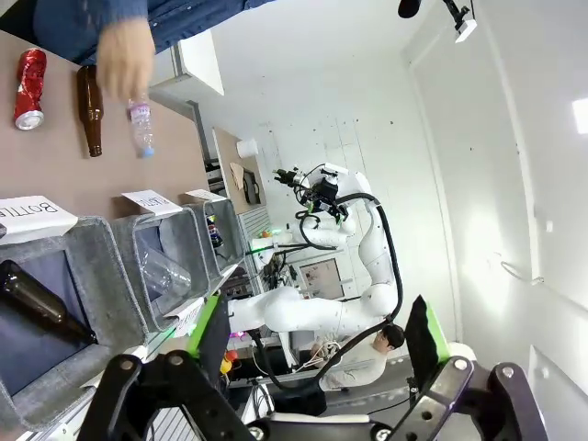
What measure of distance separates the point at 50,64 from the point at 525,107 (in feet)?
7.038

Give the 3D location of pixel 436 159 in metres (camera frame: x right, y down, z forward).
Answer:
(1.241, -0.710, 2.797)

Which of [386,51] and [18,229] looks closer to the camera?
[18,229]

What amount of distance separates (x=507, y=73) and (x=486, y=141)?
55.2 cm

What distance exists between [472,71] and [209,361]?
246.5 centimetres

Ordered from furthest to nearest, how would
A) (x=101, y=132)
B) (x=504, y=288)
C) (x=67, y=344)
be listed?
1. (x=504, y=288)
2. (x=101, y=132)
3. (x=67, y=344)

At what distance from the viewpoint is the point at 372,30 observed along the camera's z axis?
2.324 meters

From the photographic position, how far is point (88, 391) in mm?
365

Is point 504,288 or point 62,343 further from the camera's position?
point 504,288

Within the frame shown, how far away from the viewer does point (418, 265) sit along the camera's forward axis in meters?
2.998

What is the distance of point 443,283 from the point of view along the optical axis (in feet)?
9.945

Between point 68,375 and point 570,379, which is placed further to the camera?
point 570,379

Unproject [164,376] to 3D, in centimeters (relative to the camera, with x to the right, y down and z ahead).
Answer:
(-4.1, 4.2, 8.8)

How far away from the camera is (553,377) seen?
64.88 inches

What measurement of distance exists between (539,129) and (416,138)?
1379 millimetres

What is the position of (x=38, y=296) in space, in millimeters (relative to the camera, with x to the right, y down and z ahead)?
(-363, 81, 351)

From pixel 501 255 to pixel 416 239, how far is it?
2.924 ft

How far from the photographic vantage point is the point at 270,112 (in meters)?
2.723

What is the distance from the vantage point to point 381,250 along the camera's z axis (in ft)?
3.438

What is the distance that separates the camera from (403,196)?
2.871 meters

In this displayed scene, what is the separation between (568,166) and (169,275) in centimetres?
189.0

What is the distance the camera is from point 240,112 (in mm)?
2726

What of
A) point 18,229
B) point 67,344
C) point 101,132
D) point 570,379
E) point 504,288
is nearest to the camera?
point 18,229
